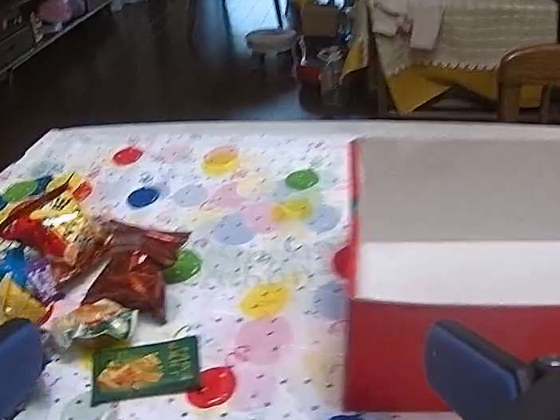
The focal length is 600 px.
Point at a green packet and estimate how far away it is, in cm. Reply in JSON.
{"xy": [135, 371], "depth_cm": 42.5}
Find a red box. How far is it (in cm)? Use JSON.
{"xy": [553, 248], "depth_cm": 51.1}
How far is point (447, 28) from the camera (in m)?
1.972
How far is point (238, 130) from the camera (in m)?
0.793
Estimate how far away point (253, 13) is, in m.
4.090
